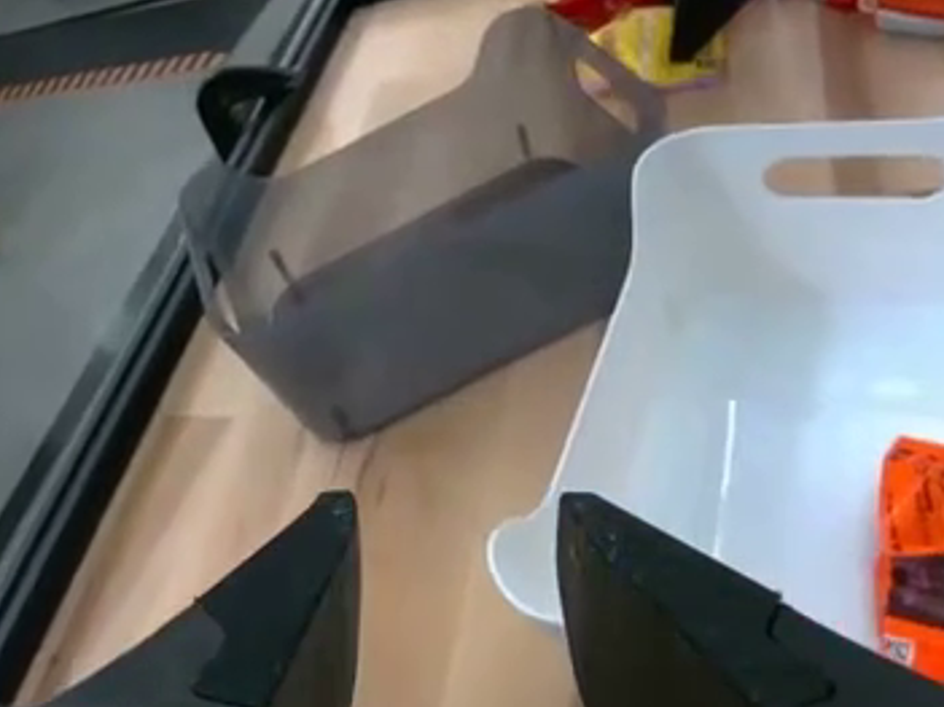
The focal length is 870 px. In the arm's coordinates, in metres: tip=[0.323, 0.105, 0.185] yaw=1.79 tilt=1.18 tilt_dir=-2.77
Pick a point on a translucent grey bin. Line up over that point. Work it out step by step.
Translucent grey bin: pixel (402, 262)
Going straight down, the gripper lands: below the image
Gap right in the image ≈ -0.039 m
Gap up in the image ≈ 0.195 m
Image right, in the arm's axes = (cos(yaw), sin(yaw)) = (cos(1.79), sin(1.79)) = (-0.217, 0.976)
Image up, in the arm's axes = (-sin(yaw), cos(yaw)) = (-0.976, -0.217)
Move = gap right · image right + gap up · image up = -0.039 · (-0.217, 0.976) + 0.195 · (-0.976, -0.217) = (-0.182, -0.080) m
New position = tip + move = (0.323, 0.105) + (-0.182, -0.080) = (0.141, 0.025) m
Length of the move = √((-0.182)² + (-0.080)²) = 0.199 m
Lined up already (within 0.02 m)? 0.199 ≥ 0.02, so no
